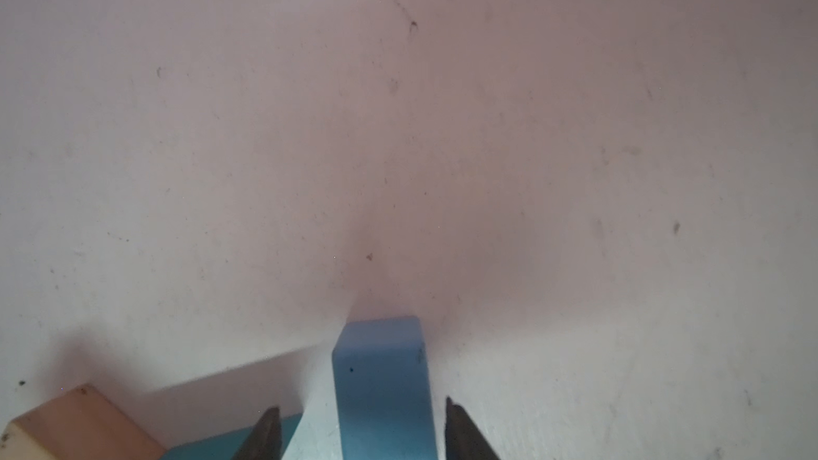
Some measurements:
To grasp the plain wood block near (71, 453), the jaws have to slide left.
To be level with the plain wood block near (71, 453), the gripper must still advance 0.5 in.
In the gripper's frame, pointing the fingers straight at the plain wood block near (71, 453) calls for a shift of 4.0 in to the left and 1.3 in down.
